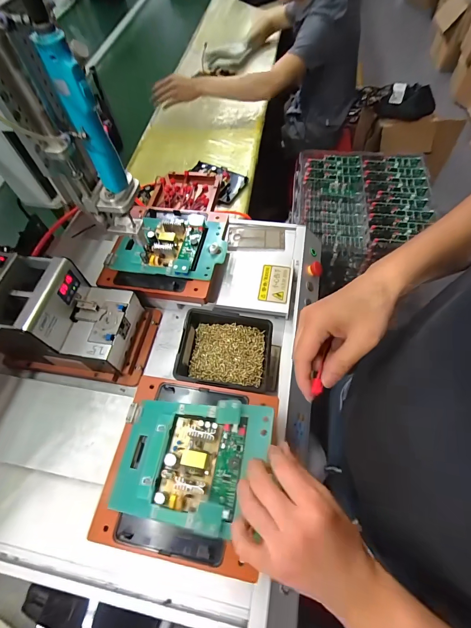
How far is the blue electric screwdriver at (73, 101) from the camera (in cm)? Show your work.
Edges: (45, 32), (122, 192)
Actual size across the view: about 20.3 cm
Size in the image = sqrt((122 - 45)^2 + (192 - 32)^2) = 178 px
Focal length: about 310 px
Depth = focal length * actual size / size in the image = 310 * 20.3 / 178 = 35.4 cm
